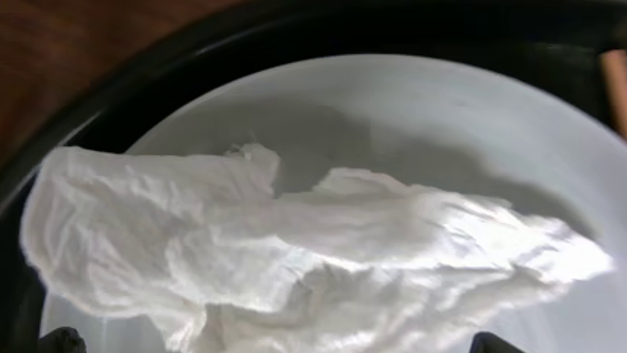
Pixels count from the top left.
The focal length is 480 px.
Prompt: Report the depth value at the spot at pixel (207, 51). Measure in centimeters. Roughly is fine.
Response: roughly 12 cm

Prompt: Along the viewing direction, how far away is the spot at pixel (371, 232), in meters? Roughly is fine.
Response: roughly 0.11 m

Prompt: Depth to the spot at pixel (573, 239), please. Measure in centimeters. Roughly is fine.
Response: roughly 13 cm

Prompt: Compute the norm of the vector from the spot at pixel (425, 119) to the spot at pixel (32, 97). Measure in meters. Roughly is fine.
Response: roughly 0.12 m

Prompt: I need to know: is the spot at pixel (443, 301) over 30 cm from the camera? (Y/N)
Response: N

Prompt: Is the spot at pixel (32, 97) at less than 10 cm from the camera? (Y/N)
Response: N

